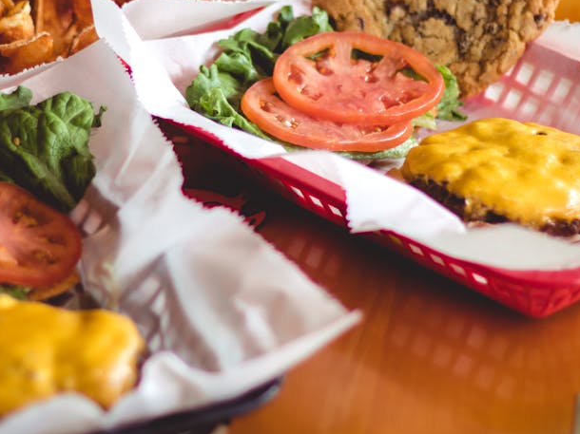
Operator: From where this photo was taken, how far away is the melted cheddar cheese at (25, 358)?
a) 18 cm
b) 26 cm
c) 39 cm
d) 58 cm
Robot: d) 58 cm
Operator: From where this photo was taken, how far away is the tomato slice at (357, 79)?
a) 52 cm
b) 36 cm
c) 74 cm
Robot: c) 74 cm
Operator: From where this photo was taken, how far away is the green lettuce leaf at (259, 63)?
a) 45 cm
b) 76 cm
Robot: b) 76 cm
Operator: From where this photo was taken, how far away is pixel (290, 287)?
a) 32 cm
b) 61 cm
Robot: b) 61 cm
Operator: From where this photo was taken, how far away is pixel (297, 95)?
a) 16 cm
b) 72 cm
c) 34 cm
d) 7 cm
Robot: b) 72 cm
